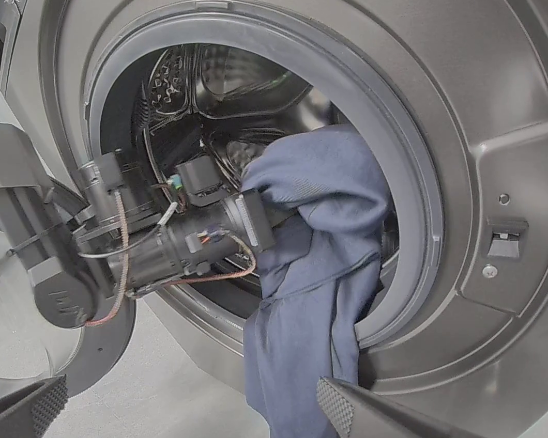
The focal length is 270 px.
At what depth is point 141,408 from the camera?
0.527 meters

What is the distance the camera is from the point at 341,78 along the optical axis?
115 millimetres

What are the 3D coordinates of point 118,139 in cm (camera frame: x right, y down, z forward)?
(-15.7, -8.9, 24.5)

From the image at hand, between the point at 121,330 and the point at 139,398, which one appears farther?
the point at 139,398

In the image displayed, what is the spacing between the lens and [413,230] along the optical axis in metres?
0.142

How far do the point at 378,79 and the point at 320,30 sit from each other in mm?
32

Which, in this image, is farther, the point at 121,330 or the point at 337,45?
the point at 121,330

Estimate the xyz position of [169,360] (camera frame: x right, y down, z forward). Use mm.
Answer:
(-275, 402, 655)

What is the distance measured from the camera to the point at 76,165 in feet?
0.933

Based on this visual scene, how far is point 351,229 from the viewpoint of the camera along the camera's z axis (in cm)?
21.6

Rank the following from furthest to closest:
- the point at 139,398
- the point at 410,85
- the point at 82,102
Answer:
the point at 139,398
the point at 82,102
the point at 410,85

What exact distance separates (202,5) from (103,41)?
98 mm

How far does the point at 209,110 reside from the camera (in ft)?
1.669

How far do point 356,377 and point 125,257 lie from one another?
233mm

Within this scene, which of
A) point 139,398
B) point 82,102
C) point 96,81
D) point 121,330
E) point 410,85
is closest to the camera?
point 410,85

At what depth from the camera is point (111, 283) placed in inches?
7.73

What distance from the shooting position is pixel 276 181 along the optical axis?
8.50 inches

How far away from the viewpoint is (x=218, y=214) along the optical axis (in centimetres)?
22.6

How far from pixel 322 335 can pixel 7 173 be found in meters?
0.303

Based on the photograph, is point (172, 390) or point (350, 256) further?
point (172, 390)

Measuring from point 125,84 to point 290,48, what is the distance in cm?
14.9

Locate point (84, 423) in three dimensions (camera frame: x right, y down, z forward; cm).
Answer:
(-48.7, 58.1, 49.0)

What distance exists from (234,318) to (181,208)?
0.531 feet
